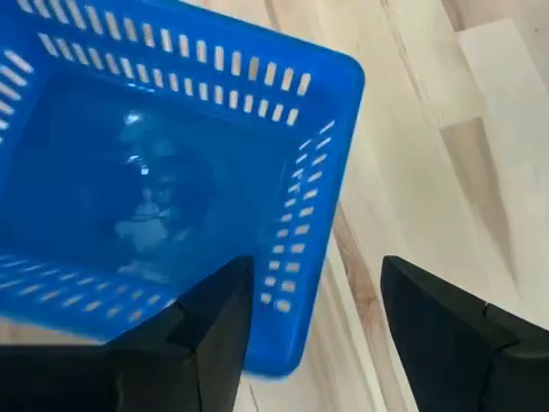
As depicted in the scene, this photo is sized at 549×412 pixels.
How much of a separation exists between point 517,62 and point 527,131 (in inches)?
2.18

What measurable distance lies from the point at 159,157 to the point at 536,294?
0.892 ft

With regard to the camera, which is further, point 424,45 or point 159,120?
point 424,45

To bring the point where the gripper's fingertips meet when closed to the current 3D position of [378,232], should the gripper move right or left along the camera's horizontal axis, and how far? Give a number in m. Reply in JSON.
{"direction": "right", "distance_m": 0.059}

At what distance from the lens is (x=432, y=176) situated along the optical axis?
0.263m

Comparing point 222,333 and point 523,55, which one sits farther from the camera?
point 523,55

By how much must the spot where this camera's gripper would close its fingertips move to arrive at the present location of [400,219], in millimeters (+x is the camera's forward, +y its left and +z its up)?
(151, -75, 11)

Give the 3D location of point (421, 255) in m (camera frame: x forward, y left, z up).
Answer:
(0.253, -0.103, -0.035)

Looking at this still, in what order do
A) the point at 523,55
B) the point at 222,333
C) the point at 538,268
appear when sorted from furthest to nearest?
the point at 523,55 → the point at 538,268 → the point at 222,333

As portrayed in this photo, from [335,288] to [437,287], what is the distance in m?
0.181

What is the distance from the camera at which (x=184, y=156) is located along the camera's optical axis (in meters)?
0.257

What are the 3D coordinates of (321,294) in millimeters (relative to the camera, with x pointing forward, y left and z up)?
(260, -34, -62)

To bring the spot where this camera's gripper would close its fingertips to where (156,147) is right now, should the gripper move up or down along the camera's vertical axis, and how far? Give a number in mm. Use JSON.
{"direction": "up", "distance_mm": 61}

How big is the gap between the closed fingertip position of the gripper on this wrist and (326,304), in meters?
0.158

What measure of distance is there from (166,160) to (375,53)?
0.180 meters

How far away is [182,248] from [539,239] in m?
0.243

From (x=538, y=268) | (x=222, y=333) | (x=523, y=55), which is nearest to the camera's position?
(x=222, y=333)

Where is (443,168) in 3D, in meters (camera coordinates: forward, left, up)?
(0.263, -0.122, 0.027)

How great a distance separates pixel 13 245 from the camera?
25.0cm

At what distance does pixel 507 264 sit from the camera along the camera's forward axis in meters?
0.245

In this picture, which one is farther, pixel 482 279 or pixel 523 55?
pixel 523 55

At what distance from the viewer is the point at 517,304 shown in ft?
0.785

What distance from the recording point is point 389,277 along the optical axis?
3.83 inches

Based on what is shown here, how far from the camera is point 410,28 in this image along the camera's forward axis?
28.8 centimetres

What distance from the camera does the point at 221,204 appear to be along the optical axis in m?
0.252

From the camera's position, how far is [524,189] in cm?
25.2

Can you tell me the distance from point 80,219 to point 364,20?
260mm
